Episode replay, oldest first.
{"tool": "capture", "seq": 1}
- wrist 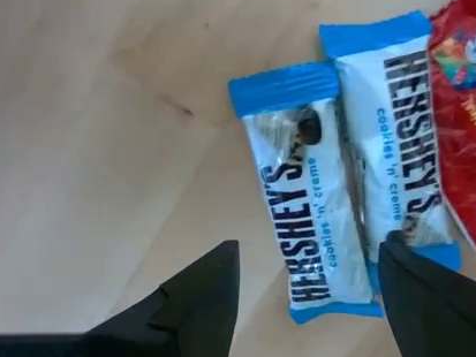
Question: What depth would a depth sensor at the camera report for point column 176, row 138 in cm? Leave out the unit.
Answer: 13.0

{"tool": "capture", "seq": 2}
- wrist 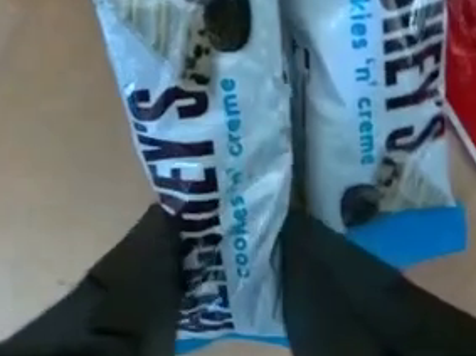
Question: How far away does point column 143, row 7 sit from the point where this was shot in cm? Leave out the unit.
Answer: 7.8

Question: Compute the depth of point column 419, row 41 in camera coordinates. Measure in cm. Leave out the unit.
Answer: 9.2

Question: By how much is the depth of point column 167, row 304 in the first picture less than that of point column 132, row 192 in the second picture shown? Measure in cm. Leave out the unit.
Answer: 3.6

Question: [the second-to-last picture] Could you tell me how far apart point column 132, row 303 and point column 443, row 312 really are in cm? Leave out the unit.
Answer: 11.3

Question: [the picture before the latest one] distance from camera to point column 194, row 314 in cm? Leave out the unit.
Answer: 6.5

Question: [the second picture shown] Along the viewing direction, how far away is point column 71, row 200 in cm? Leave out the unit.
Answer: 10.3

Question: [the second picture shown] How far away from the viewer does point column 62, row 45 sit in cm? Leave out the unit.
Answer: 9.2

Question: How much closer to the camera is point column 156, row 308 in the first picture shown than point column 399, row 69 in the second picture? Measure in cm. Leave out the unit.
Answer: 2.5

